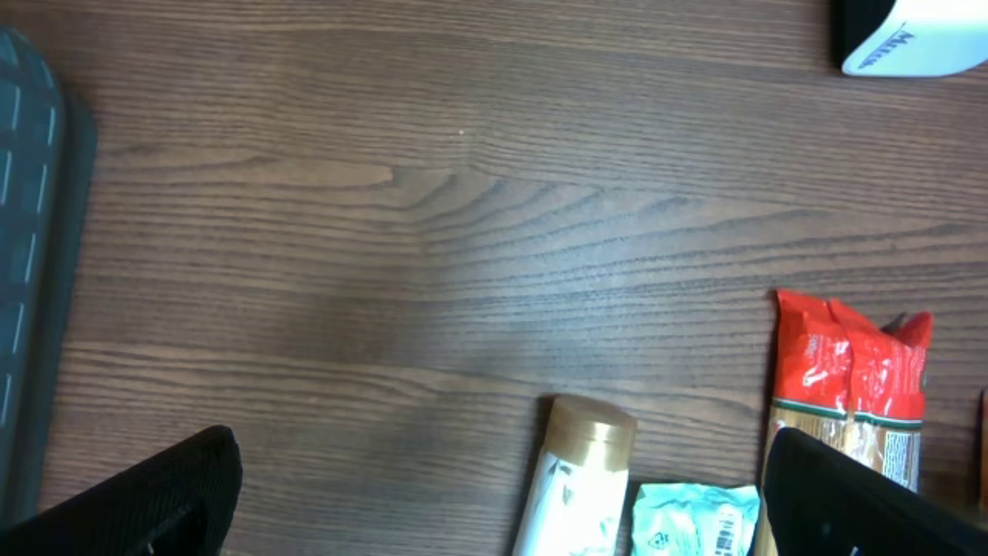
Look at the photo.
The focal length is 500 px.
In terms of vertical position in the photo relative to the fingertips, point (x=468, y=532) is further down.
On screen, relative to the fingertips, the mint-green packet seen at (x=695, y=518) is lower.
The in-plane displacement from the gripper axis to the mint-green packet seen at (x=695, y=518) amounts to 11.4 cm right and 17.4 cm down.
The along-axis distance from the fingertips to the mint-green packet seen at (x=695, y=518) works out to 12.4 cm.
